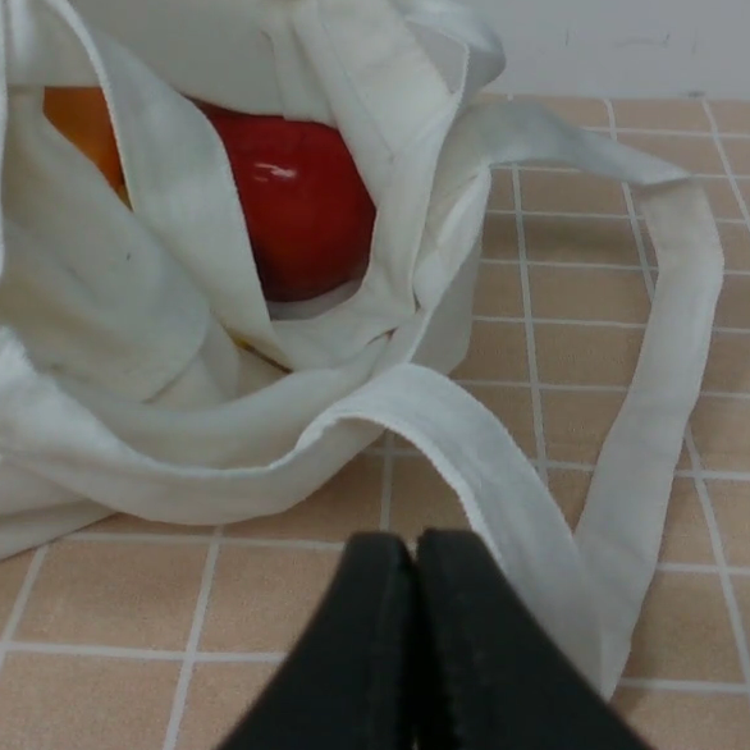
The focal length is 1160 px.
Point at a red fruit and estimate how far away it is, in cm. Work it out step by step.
Pixel: (298, 200)
Endpoints: (270, 116), (333, 288)
Size in pixels = sqrt((333 - 270)**2 + (288 - 116)**2) = 183 px
Physical size ~ 6.4 cm
Depth = focal length * physical size / size in pixels = 1160 * 6.4 / 183 = 40.6 cm
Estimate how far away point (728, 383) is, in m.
0.418
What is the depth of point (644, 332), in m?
0.431
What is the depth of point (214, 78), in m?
0.385
